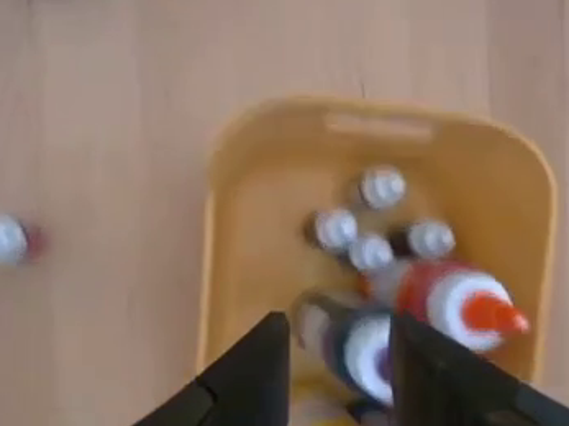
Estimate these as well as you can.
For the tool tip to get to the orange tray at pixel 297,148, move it 0 inches to the left, 1 inch up and 7 inches forward.
